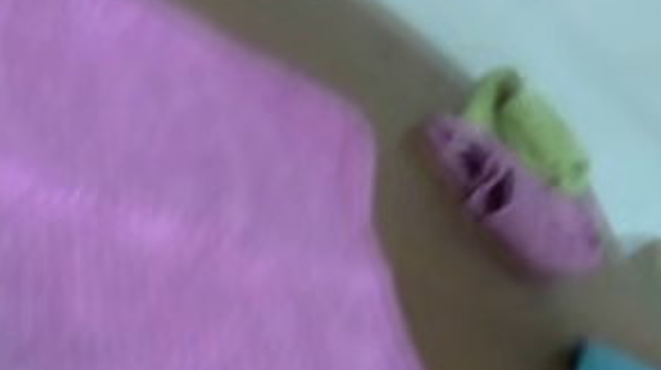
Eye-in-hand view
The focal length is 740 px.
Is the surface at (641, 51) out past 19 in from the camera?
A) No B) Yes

B

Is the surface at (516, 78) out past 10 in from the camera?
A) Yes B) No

A

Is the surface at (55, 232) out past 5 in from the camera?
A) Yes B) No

A

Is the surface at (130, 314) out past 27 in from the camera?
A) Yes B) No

B

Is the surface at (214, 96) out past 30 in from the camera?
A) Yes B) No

B

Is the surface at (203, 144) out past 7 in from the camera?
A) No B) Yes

B

